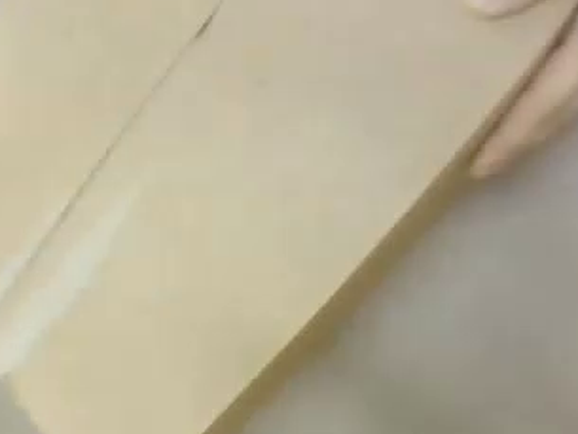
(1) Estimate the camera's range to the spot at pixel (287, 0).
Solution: approx. 11.8in
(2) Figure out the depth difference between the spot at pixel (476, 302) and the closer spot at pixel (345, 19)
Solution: approx. 3.0in
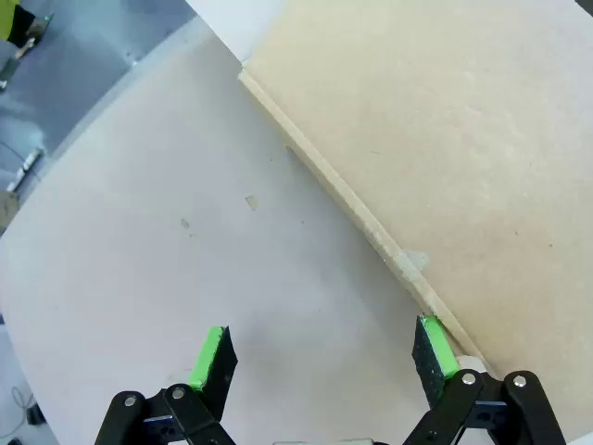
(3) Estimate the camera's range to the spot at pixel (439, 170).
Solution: approx. 4.5in
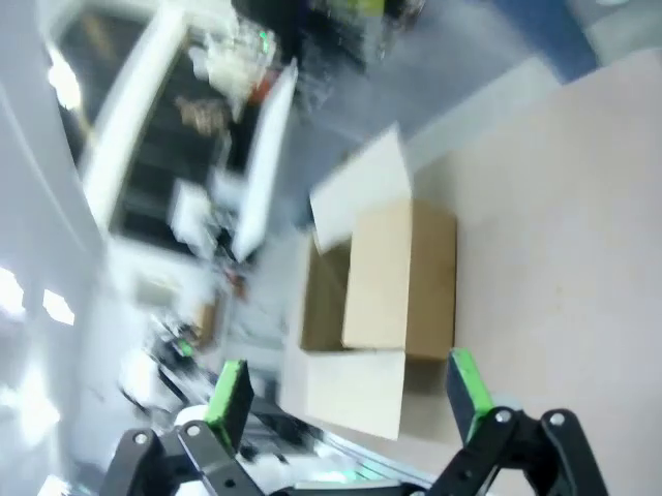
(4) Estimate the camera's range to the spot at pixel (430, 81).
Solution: approx. 96.3in
